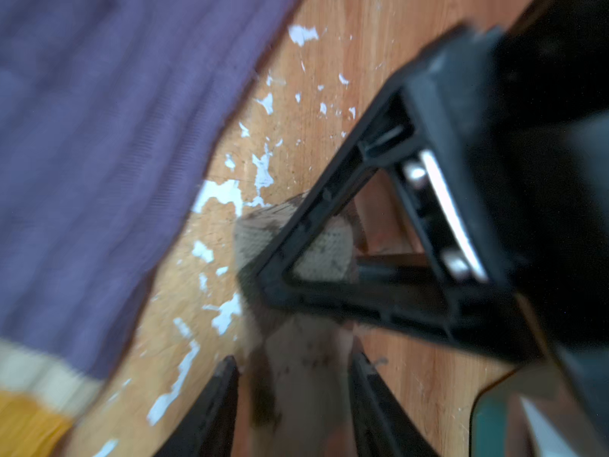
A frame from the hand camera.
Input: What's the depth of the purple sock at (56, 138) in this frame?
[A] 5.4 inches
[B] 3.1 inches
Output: [B]
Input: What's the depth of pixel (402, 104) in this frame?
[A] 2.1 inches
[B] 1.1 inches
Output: [A]
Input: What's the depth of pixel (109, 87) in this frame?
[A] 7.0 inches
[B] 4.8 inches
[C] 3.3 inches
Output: [C]
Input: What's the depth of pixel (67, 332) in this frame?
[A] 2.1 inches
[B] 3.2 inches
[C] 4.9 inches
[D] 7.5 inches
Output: [B]
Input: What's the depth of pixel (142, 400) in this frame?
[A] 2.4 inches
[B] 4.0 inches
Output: [B]
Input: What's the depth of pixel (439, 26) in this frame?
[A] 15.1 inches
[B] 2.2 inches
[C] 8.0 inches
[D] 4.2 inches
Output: [C]
